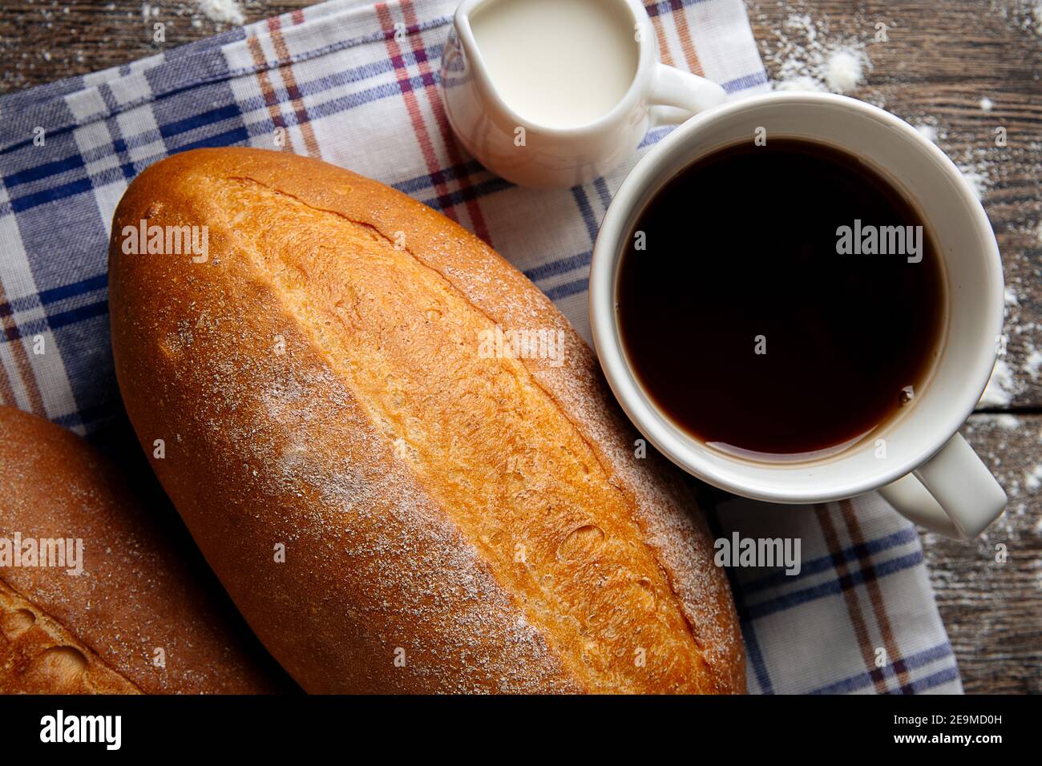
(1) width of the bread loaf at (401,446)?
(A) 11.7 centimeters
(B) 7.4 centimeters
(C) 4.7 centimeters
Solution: (A)
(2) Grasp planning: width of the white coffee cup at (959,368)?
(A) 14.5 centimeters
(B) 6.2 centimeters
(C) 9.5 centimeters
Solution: (C)
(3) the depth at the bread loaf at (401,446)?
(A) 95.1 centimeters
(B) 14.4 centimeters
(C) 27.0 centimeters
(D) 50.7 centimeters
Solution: (C)
